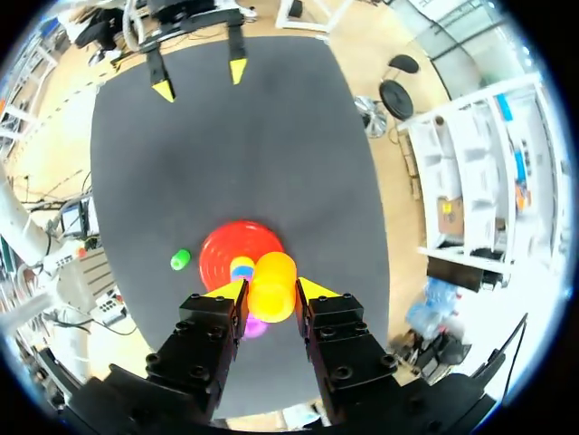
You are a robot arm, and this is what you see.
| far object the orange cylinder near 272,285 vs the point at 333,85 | the point at 333,85 |
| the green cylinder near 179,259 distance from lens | 29cm |
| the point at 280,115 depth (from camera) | 37cm |
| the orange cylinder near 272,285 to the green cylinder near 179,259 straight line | 26cm |
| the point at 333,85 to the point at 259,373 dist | 77cm |
